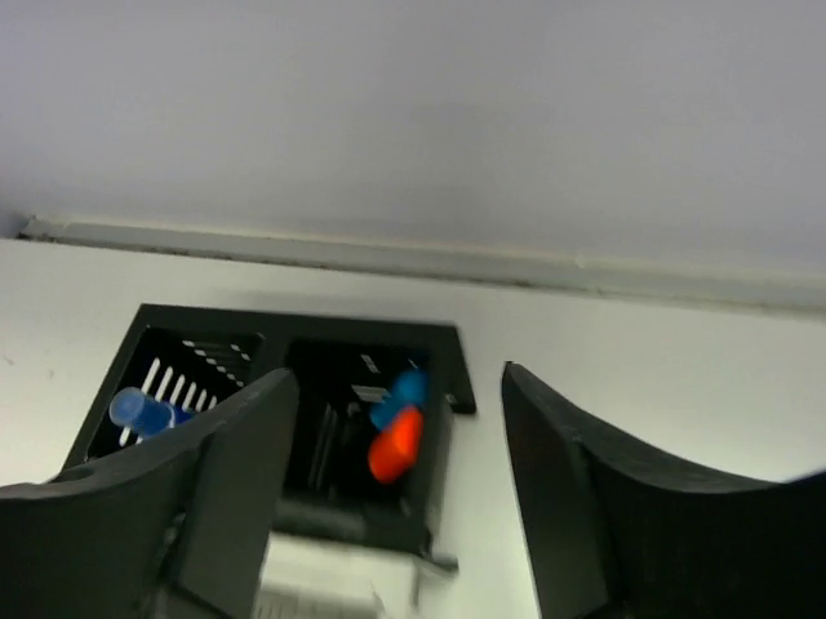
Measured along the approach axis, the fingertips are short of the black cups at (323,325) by 8.6 cm.
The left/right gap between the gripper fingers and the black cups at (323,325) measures 4.3 cm to the left.
